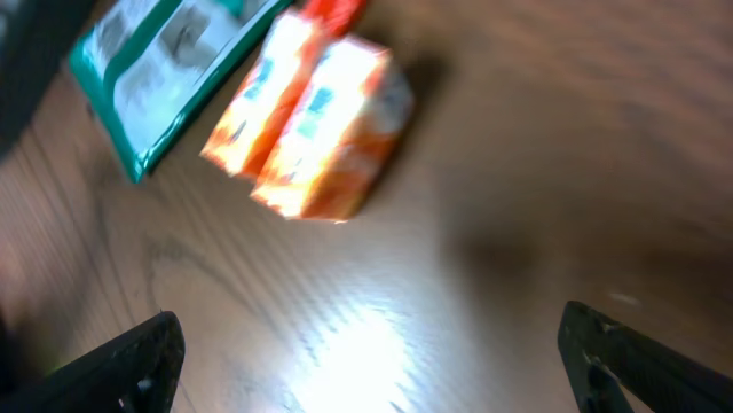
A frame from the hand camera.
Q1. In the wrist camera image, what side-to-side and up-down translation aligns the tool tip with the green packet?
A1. left by 14.0 cm, up by 5.9 cm

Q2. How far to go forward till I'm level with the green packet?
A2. about 19.4 cm

